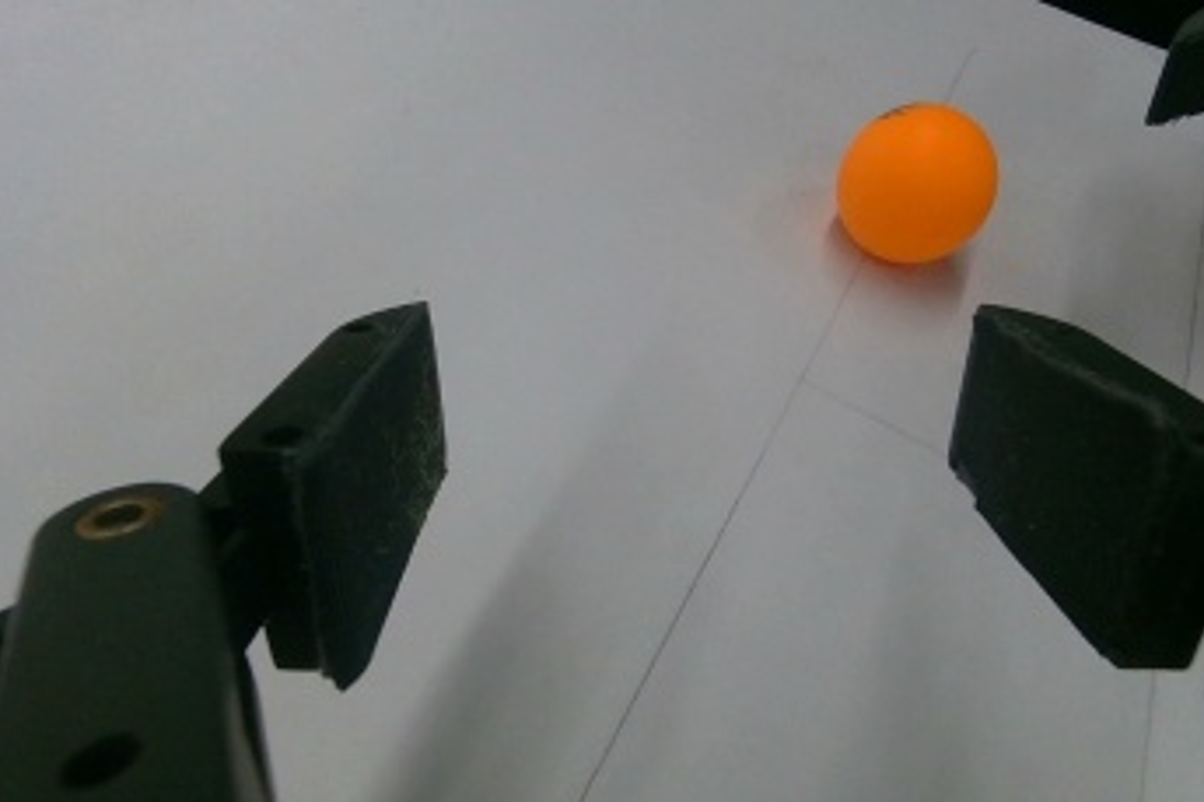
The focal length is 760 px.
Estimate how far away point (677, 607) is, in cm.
14.7
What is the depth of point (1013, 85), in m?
0.281
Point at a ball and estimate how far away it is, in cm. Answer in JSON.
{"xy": [918, 180], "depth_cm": 18.4}
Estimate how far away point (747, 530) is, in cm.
15.9
